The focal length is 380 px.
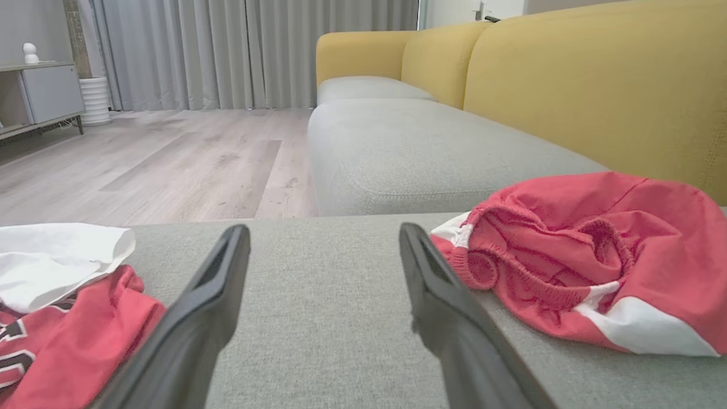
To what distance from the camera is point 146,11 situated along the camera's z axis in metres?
3.142

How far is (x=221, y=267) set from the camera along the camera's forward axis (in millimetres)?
81

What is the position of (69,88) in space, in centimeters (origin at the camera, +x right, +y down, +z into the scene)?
(-196.4, -78.0, 228.0)

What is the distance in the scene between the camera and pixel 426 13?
3206 mm

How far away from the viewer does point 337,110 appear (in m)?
1.337

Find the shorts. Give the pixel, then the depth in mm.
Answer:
(606, 269), 281 mm

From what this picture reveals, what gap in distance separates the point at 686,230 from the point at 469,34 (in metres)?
1.594

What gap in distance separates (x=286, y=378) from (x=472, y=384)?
188mm

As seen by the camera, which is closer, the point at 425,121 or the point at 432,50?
the point at 425,121

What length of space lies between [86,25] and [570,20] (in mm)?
3744

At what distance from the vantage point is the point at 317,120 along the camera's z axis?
139.6 cm

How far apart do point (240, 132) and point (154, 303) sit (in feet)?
8.200

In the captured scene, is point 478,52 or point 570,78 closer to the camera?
point 570,78

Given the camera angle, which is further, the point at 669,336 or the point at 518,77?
the point at 518,77

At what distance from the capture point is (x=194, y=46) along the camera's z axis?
3308 mm

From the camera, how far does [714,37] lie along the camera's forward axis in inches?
26.03

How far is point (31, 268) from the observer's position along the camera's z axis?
0.839ft

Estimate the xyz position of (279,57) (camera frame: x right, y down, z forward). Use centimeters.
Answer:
(-79.0, -138.5, 345.8)
